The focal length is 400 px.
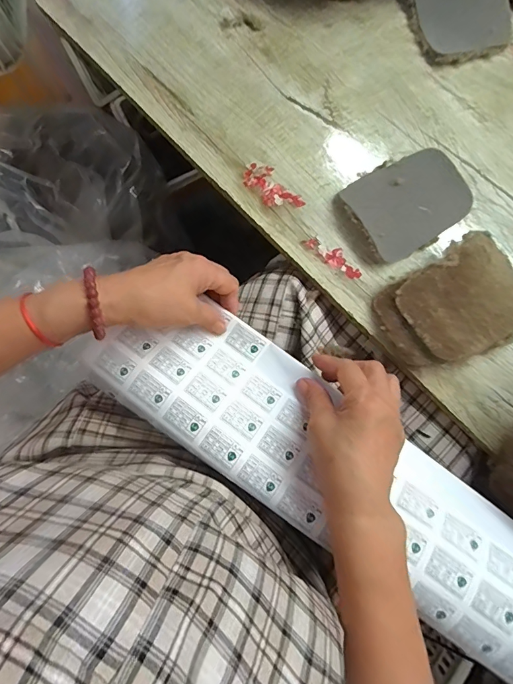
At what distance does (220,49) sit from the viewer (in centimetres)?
44.5

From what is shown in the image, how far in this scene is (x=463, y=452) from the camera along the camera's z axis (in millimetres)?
399

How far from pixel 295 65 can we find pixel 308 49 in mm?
27

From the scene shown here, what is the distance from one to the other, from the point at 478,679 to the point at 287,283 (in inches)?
32.04

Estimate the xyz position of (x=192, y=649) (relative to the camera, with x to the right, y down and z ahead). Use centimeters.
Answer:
(-2.7, 12.6, 17.4)

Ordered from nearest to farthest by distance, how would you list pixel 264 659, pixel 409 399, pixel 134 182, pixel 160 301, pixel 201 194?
pixel 264 659, pixel 160 301, pixel 409 399, pixel 134 182, pixel 201 194

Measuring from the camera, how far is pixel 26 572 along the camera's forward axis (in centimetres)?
16.0

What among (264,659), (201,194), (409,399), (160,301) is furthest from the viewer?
(201,194)

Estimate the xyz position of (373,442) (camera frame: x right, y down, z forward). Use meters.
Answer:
(0.085, 0.072, 0.297)

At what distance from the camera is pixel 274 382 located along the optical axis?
0.37 metres

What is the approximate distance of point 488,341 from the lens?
374 millimetres

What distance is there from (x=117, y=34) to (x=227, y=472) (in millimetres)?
499

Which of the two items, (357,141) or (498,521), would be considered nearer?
(498,521)

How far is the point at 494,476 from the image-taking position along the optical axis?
0.38m

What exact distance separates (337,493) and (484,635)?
6.64 inches

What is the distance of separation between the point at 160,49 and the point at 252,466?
1.537 feet

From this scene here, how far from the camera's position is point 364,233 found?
0.39m

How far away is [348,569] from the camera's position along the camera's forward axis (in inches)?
11.16

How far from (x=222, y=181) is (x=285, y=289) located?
13.5cm

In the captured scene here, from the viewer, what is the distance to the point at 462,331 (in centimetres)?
37.3

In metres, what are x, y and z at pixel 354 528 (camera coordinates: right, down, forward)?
(0.067, 0.125, 0.283)

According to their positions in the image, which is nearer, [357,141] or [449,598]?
[449,598]

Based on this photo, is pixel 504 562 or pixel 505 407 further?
pixel 505 407
